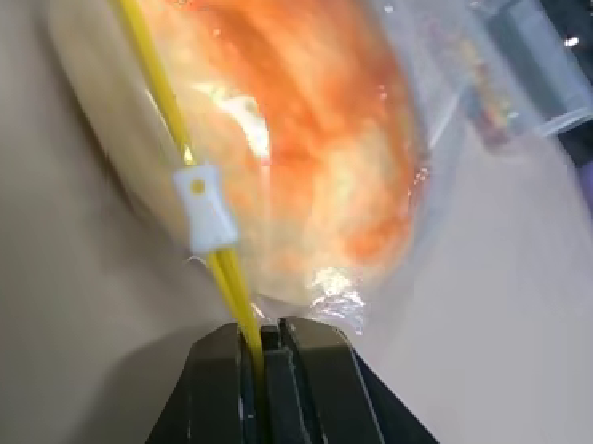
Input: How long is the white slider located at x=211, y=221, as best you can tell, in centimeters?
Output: That's around 1.2 centimeters.
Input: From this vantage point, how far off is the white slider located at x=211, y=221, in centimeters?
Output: That's 9.0 centimeters.
